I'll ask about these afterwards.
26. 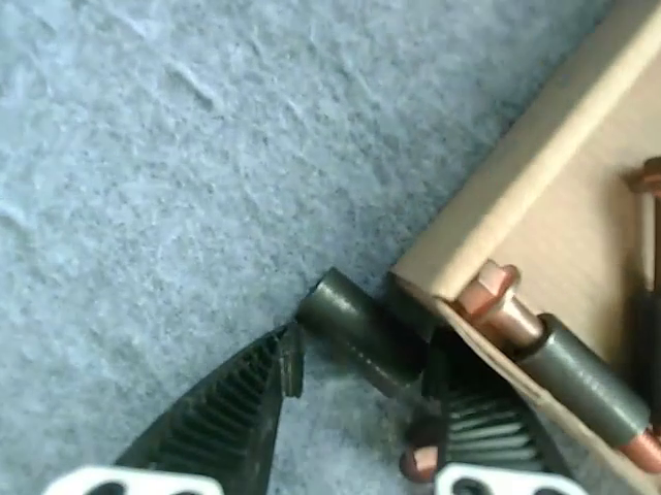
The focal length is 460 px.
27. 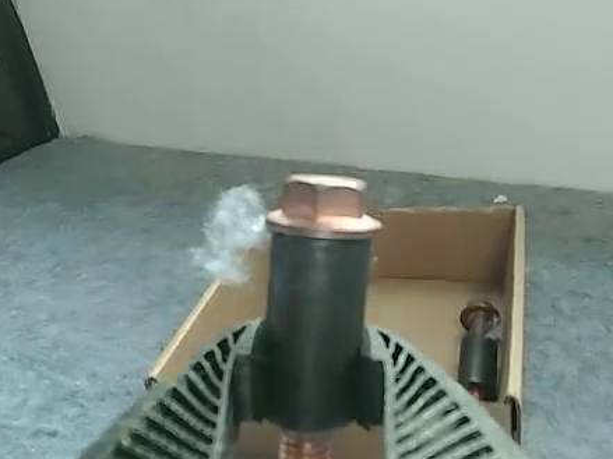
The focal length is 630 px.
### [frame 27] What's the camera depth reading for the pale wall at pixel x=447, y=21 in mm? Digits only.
448

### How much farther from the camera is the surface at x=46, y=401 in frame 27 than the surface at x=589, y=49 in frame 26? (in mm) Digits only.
232

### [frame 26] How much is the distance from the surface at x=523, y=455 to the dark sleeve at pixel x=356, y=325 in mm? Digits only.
50

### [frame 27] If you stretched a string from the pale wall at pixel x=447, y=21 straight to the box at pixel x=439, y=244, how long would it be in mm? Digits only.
183

